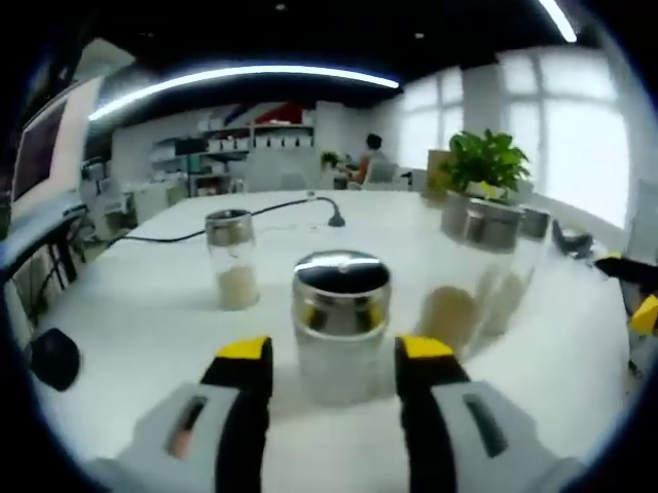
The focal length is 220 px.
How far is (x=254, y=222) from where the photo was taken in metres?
0.465

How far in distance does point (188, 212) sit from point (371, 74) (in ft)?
13.590

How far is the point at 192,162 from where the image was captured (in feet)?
9.397

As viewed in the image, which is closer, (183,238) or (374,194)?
(183,238)

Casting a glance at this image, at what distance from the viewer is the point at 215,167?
4.196 metres

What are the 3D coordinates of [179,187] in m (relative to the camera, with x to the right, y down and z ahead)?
(-2.738, -0.990, 2.960)

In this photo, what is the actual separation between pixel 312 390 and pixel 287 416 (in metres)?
0.025

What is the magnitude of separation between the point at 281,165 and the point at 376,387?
1.408m

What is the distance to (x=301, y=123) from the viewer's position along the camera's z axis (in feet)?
14.293

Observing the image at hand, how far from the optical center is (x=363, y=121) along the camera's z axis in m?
4.746

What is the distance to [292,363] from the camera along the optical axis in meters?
0.137

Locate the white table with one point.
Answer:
(144, 308)

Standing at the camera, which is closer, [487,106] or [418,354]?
[418,354]

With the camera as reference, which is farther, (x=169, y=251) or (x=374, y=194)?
(x=374, y=194)

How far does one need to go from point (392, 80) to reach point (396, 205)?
12.034 ft

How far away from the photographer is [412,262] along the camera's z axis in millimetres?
306

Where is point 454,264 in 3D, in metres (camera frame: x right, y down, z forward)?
(0.069, 0.012, 0.109)

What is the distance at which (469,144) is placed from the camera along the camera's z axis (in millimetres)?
646
